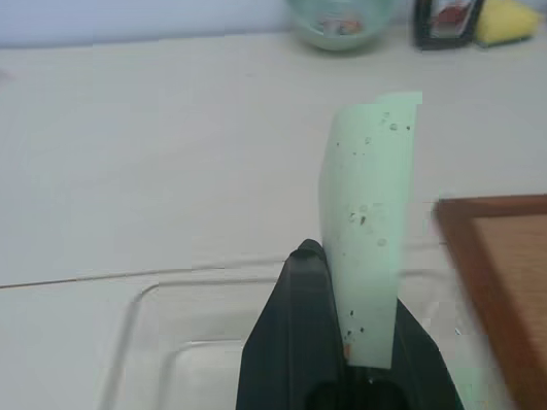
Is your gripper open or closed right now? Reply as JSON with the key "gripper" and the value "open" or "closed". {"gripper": "closed"}
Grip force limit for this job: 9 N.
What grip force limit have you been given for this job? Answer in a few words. 9 N
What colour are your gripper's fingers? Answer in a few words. Black
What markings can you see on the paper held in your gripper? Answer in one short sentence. It has small dark spots and specks scattered over it.
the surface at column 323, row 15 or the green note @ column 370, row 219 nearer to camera The green note @ column 370, row 219
